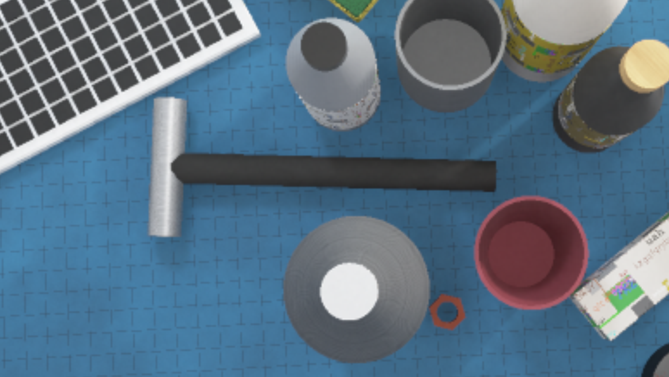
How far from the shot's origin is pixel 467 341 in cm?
88.7

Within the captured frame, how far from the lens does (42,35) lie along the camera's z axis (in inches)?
35.93

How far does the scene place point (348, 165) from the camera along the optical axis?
0.880 m

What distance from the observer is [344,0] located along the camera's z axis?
35.03 inches

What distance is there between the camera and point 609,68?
0.720 metres

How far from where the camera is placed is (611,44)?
0.897m

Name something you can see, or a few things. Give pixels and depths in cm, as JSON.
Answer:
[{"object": "bottle", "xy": [356, 289], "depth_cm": 58.7}, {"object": "hammer", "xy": [284, 170], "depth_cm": 88.2}]

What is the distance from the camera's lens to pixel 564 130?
857mm

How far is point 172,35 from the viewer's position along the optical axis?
905 millimetres
